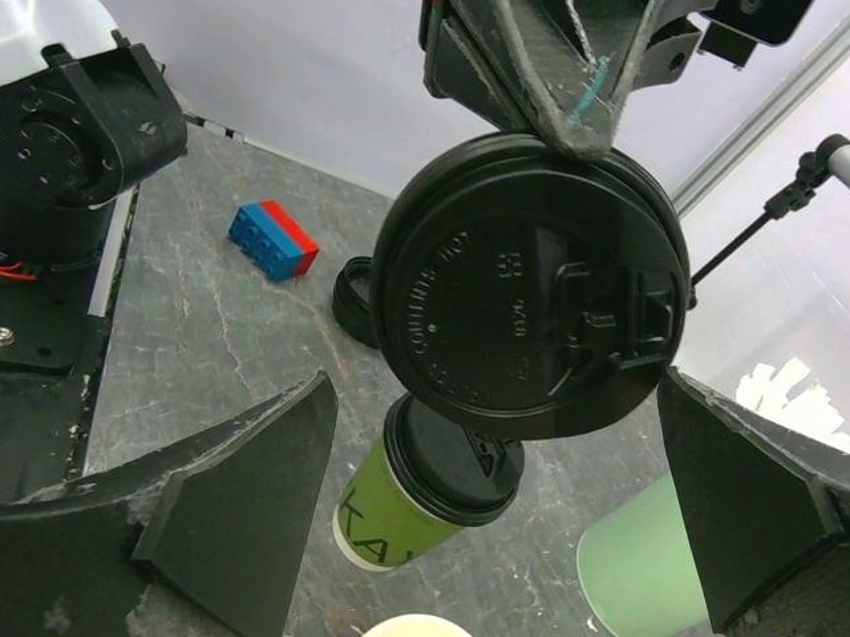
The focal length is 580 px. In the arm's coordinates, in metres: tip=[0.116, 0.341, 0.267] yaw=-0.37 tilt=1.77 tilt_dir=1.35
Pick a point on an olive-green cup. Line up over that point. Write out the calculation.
Olive-green cup: at (436, 481)
Where the gripper would land: (470, 410)
Error right in the image ≈ 0.059 m (measured parallel to the ground, though from here the point appears left of the landing spot)
Error up in the image ≈ 0.082 m (measured parallel to the ground, though from here the point appears below the landing spot)
Image right, in the arm's axes = (cos(yaw), sin(yaw)) = (cos(-0.37), sin(-0.37)) = (0.932, -0.362)
Image up, in the arm's axes = (-sin(yaw), cos(yaw)) = (0.362, 0.932)
Move = error right × image right + error up × image up = 0.059 × (0.932, -0.362) + 0.082 × (0.362, 0.932) = (0.085, 0.055) m
Target = tip + move = (0.116, 0.341) + (0.085, 0.055) = (0.201, 0.396) m
Distance to move = √(0.085² + 0.055²) = 0.101 m
Already lined up (within 0.02 m)? 0.101 ≥ 0.02, so no
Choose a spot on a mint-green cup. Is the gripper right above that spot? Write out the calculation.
Mint-green cup: at (635, 564)
Where the gripper would land: (470, 410)
Error right in the image ≈ 0.269 m
Error up in the image ≈ 0.131 m (measured parallel to the ground, though from here the point appears below the landing spot)
Image right, in the arm's axes = (cos(yaw), sin(yaw)) = (cos(-0.37), sin(-0.37)) = (0.932, -0.362)
Image up, in the arm's axes = (-sin(yaw), cos(yaw)) = (0.362, 0.932)
Move = error right × image right + error up × image up = 0.269 × (0.932, -0.362) + 0.131 × (0.362, 0.932) = (0.298, 0.025) m
Target = tip + move = (0.116, 0.341) + (0.298, 0.025) = (0.414, 0.366) m
Distance to move = √(0.298² + 0.025²) = 0.299 m
Lined up (within 0.02 m)? 0.299 ≥ 0.02, so no
